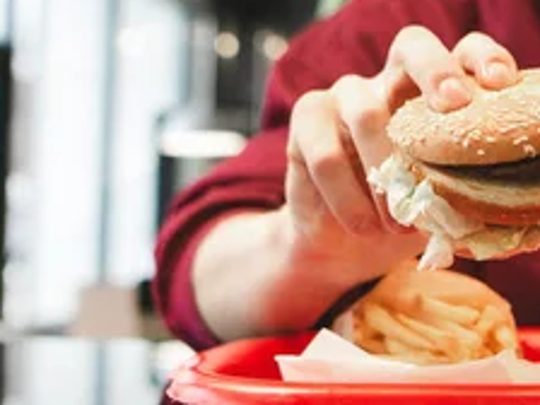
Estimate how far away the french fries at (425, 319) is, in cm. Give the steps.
Edge pixels: (338, 316), (519, 352)
Real size ≈ 15.9 cm
Apparent size = sqrt((519 - 338)^2 + (352 - 316)^2) = 185 px
Focal length ≈ 1210 px
Distance = focal length * real size / apparent size = 1210 * 15.9 / 185 = 104.0 cm
